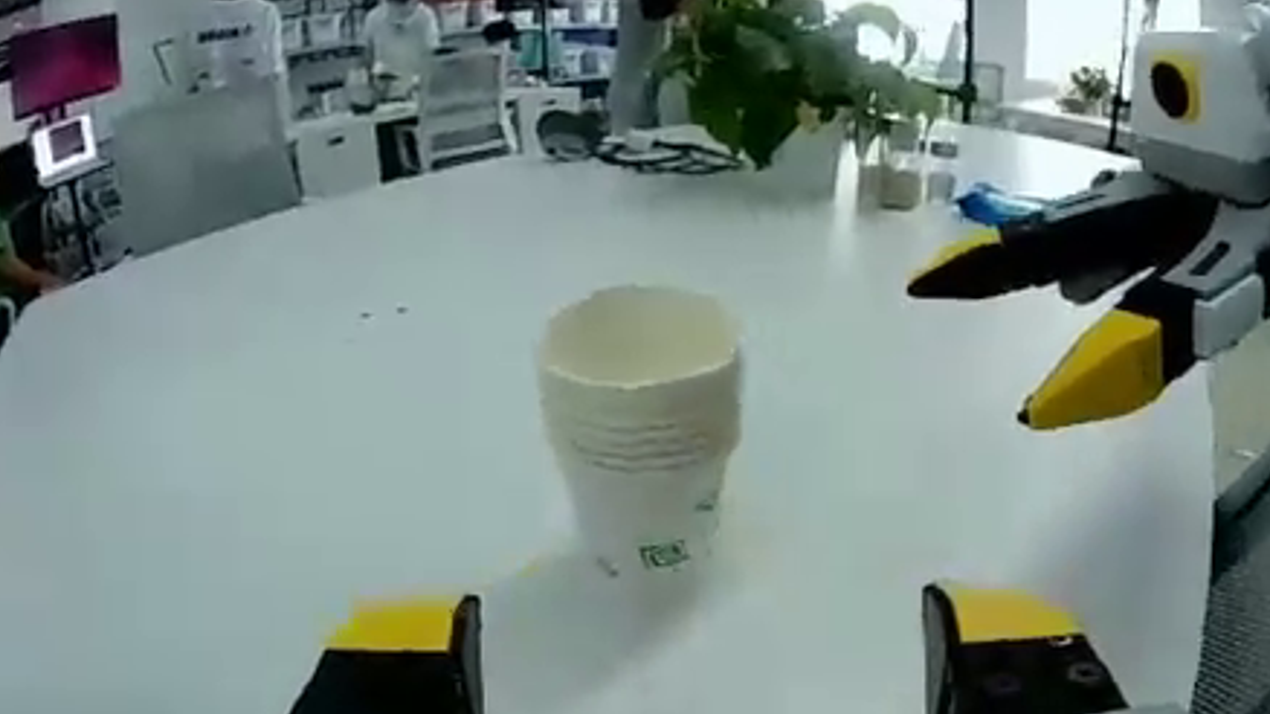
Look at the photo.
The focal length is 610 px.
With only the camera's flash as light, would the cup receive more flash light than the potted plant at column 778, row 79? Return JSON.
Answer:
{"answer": "yes"}
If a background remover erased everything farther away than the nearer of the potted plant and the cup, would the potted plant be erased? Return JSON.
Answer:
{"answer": "yes"}
